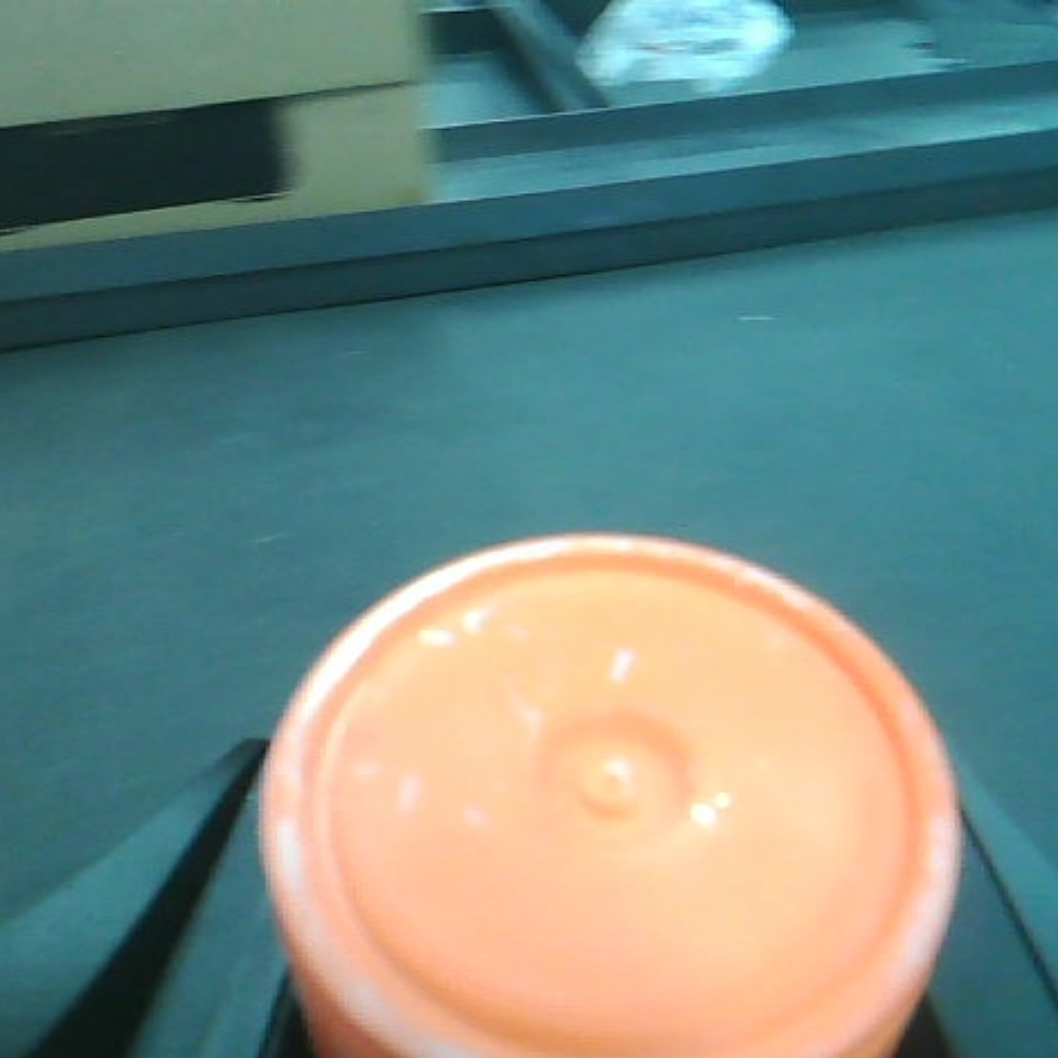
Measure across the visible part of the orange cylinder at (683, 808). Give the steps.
Actual span ≈ 5.5 cm
Opposite edges: (262, 808), (955, 808)
Span in pixels = 955 − 262 = 693 px
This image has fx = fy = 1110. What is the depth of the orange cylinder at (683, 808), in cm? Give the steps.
Depth = focal length × actual span / span in pixels = 1110 × 5.5 / 693 = 8.8 cm
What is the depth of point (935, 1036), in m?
0.085
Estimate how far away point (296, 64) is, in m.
0.793
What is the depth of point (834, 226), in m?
0.963
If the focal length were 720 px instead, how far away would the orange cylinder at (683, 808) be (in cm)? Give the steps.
Depth = focal length × actual span / span in pixels = 720 × 5.5 / 693 = 5.7 cm
